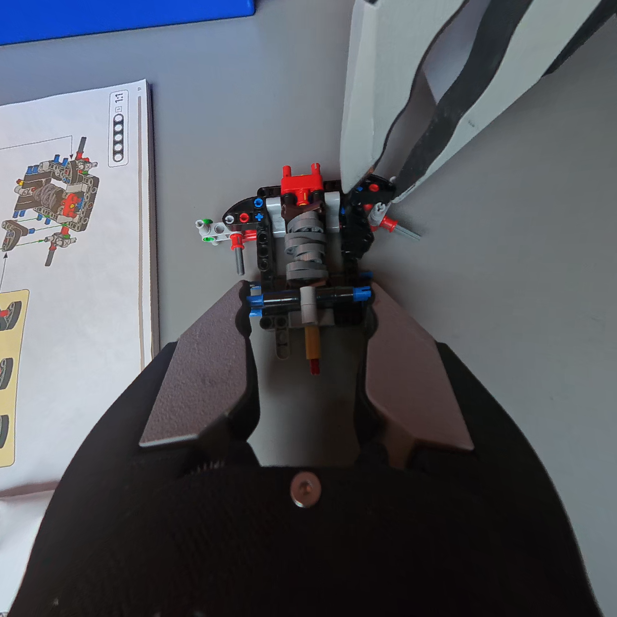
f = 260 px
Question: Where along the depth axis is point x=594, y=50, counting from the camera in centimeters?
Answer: 17.4

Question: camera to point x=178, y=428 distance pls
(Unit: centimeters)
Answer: 6.4

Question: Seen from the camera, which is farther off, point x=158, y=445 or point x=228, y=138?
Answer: point x=228, y=138

